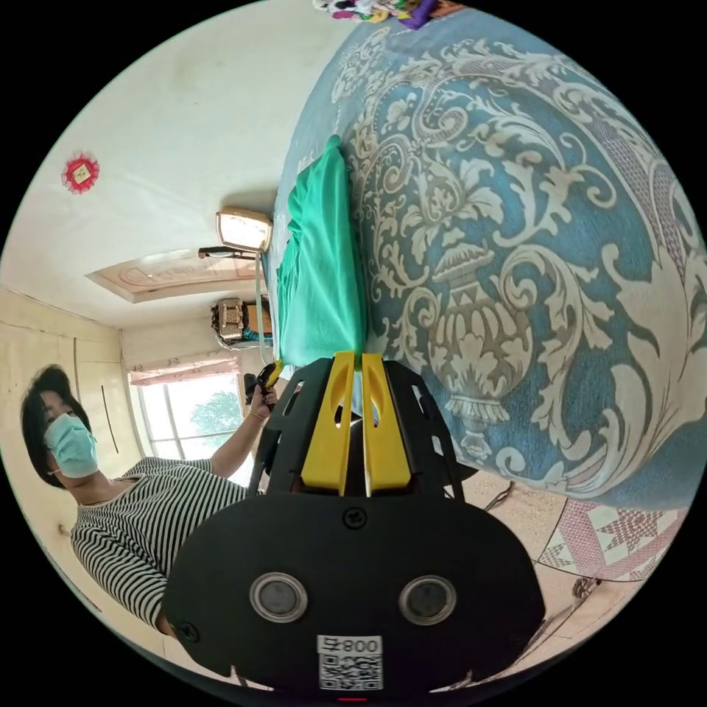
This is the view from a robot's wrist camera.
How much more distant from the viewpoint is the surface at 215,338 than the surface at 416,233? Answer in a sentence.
Depth difference is 305.3 cm.

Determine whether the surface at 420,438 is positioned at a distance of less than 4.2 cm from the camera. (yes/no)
No.

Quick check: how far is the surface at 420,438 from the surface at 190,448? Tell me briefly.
Roughly 495.8 cm.

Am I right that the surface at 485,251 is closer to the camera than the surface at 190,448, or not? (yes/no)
Yes.

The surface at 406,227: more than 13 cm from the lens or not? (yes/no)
Yes.

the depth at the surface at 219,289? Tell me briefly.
Around 228.4 cm.

